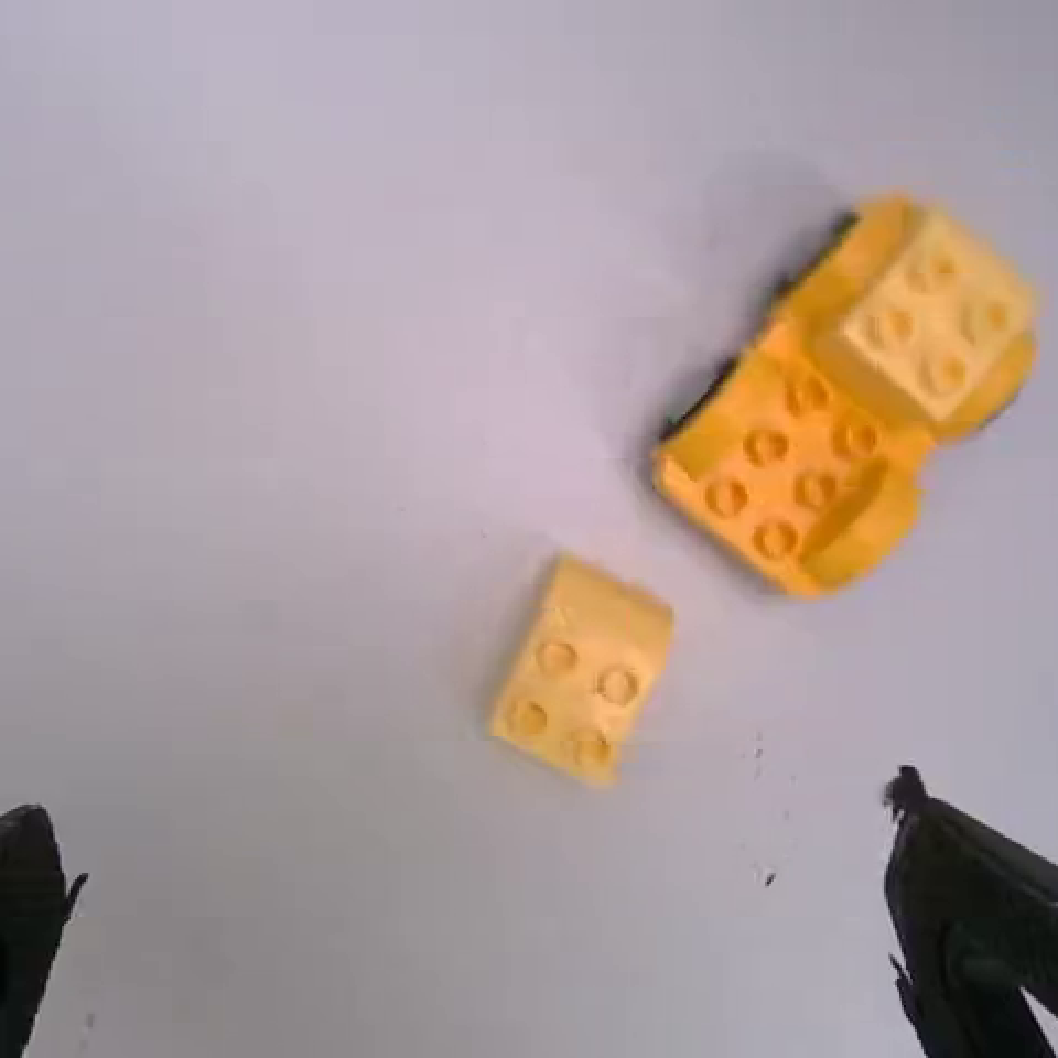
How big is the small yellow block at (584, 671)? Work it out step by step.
Real span ≈ 4.8 cm
Opposite edges: (545, 761), (624, 584)
Span in the image = √((624 - 545)² + (761 - 584)²) = 194 px
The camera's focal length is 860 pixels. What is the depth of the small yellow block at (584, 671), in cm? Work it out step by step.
Depth = focal length × real span / span in the image = 860 × 4.8 / 194 = 21.3 cm
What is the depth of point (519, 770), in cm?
22.4
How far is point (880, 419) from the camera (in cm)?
20.8
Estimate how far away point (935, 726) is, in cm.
23.2
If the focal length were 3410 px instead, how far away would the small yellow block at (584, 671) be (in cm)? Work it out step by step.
Depth = focal length × real span / span in the image = 3410 × 4.8 / 194 = 84.4 cm
